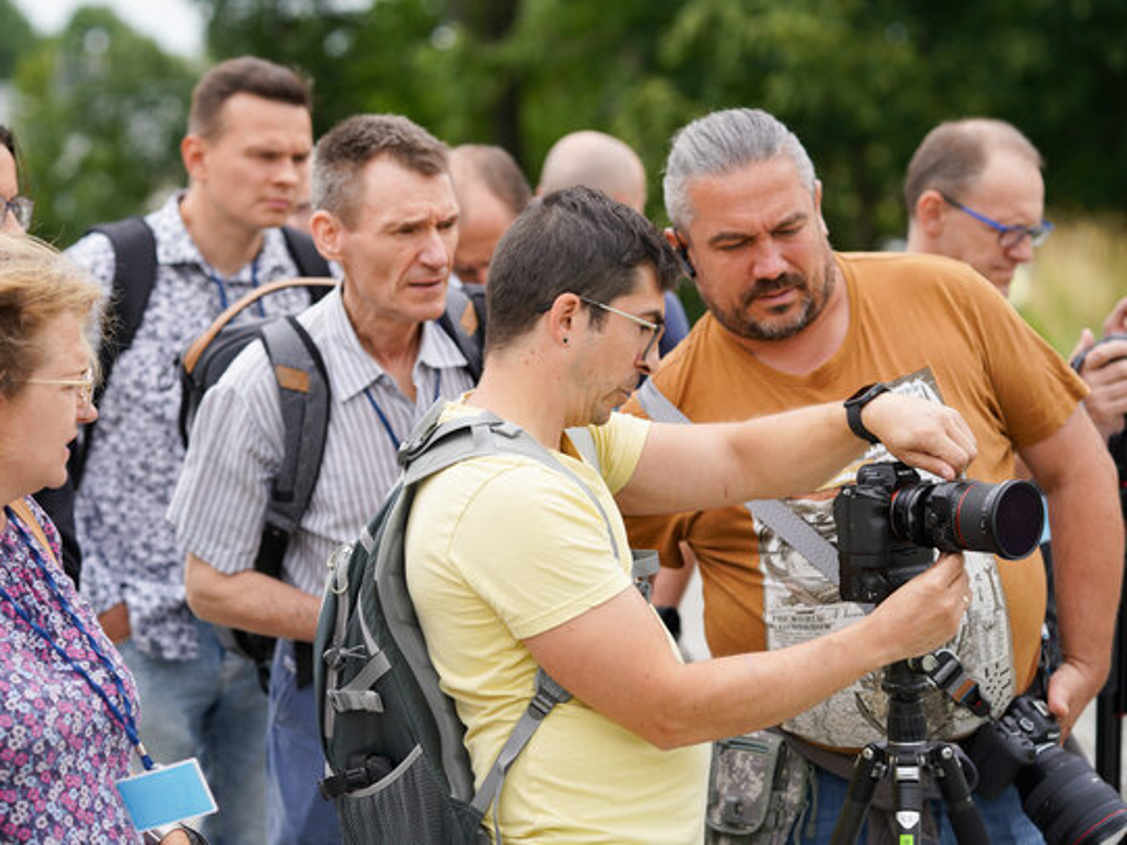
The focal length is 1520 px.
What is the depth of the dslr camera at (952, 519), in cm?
243.2
